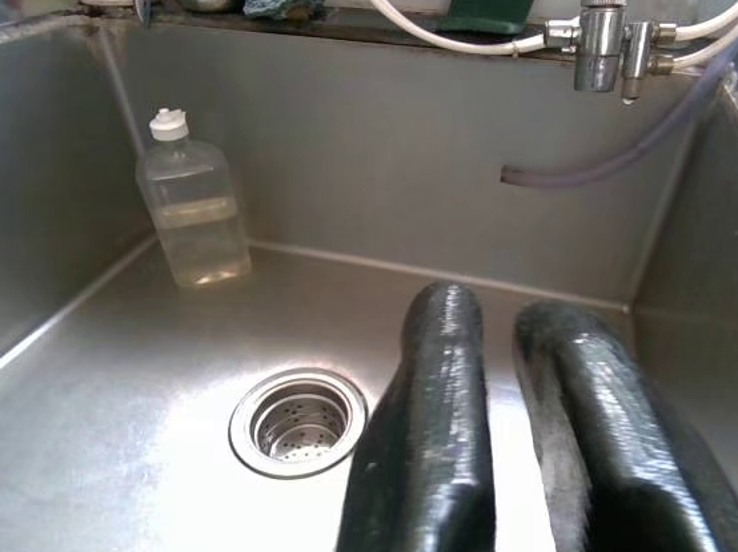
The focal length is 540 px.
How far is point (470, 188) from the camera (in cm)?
47.1
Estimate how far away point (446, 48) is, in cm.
39.5
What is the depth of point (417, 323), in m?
0.082
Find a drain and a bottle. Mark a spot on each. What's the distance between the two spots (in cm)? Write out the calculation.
Drain: pixel (297, 422), depth: about 43.2 cm
Bottle: pixel (195, 194), depth: about 47.4 cm
Gap in the image plane: about 21.7 cm
Depth gap = 47.4 - 43.2 = 4.2 cm
Straight-line distance = sqrt(gap in the image plane^2 + depth gap^2) = sqrt(21.7^2 + 4.2^2) = 22.1 cm
